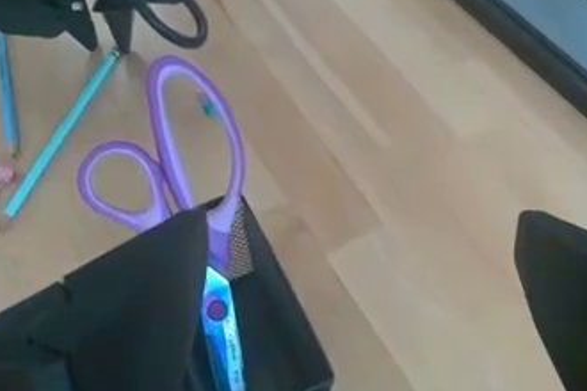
Operator: From the camera's view, does the scissors at (164, 171) add to the count of things on the gripper's right side?
A. yes B. no
Robot: B
Operator: To get the scissors at (164, 171) out of the picture by the shortest sideways route, do I slide it left or right?
A. left B. right
Robot: A
